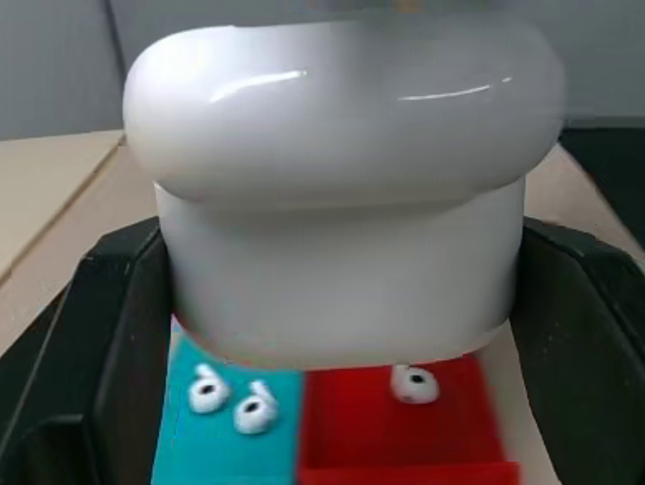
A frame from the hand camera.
Query: i need the depth for pixel x=506, y=140
Use inches. Answer in a sentence.
Result: Looking through the camera, pixel x=506, y=140 is about 2.8 inches away.
Query: So how far away from us is pixel x=418, y=45 in this picture? Use inches. Answer in a sentence.
Result: Judging by eye, pixel x=418, y=45 is 2.8 inches from the camera.
Query: How far does the camera sit from pixel x=518, y=308? Use inches. Answer in a sentence.
Result: Pixel x=518, y=308 is at a depth of 3.8 inches.
Query: pixel x=606, y=249 further than 6 inches from cam
Result: no
